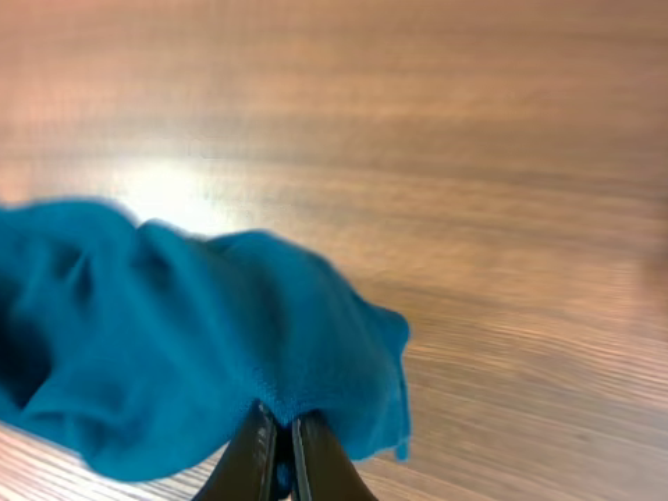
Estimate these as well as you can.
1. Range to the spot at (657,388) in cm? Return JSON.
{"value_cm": 33.3}
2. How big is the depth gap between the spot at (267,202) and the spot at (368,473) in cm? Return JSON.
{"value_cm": 6.3}
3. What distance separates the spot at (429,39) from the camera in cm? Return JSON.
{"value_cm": 41.9}
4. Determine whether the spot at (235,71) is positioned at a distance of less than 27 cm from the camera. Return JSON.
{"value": false}
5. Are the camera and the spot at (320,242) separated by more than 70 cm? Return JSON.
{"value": false}
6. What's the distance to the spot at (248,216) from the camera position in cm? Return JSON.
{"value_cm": 42.5}
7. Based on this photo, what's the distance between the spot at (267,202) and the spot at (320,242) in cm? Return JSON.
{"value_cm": 6.6}
